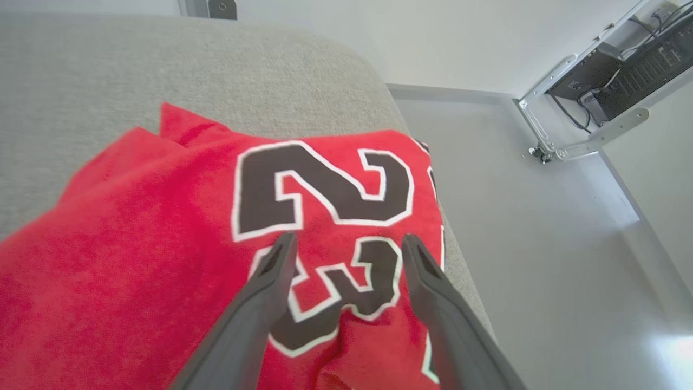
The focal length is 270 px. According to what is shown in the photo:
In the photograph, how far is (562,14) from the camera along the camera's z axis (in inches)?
23.32

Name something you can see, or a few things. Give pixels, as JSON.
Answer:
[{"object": "garment", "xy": [136, 244]}]

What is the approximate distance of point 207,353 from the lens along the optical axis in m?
0.061
